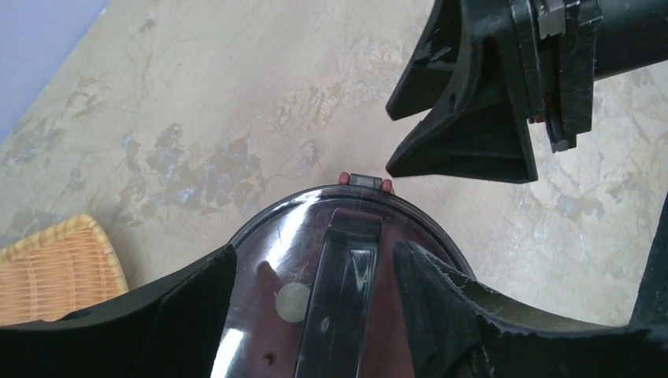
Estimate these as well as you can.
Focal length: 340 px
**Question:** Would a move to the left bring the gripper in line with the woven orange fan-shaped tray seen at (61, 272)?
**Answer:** Yes.

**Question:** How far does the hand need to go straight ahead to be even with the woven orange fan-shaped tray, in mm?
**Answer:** 87

